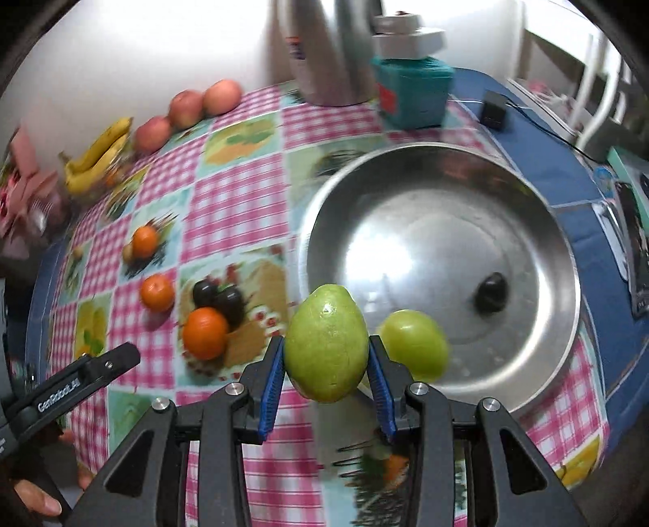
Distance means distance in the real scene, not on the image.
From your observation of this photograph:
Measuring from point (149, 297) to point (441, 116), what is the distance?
37.7 cm

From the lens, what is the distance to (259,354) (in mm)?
179

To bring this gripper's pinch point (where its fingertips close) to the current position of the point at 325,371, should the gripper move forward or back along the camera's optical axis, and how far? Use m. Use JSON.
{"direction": "back", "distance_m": 0.035}

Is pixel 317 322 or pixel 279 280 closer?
pixel 317 322

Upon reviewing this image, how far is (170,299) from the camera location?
199mm

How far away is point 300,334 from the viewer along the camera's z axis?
0.101 m

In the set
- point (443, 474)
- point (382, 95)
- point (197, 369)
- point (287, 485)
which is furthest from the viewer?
point (382, 95)

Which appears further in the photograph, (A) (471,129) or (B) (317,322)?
(A) (471,129)

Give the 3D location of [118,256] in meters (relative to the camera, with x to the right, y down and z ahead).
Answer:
(-0.285, -0.031, 0.259)

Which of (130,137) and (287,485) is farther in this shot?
(130,137)

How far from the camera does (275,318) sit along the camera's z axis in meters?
0.188

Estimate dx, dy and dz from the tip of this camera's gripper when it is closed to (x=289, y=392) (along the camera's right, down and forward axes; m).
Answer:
(-0.026, 0.045, 0.035)

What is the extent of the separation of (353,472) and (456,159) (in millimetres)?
268

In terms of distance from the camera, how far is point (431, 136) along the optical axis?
9.52 inches

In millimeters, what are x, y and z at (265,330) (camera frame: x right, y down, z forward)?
(-45, 40, 185)

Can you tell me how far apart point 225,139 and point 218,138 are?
0.066 ft

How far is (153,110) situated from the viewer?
33.5 cm

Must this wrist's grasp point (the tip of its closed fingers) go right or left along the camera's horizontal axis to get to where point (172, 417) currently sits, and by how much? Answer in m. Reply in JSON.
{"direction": "left", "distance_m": 0.049}

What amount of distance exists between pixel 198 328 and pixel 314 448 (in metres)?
0.116

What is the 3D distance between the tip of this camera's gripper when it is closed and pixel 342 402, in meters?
0.056

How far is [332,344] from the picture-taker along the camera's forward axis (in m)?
0.097

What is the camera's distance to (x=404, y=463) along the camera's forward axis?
124 mm

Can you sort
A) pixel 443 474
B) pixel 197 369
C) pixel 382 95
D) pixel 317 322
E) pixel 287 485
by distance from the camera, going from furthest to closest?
1. pixel 382 95
2. pixel 197 369
3. pixel 287 485
4. pixel 317 322
5. pixel 443 474

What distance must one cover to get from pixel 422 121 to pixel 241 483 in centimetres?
33.7

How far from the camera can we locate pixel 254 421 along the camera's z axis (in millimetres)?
66

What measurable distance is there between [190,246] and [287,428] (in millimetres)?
198

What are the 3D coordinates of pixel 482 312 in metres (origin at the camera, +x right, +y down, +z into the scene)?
(0.121, 0.026, 0.161)
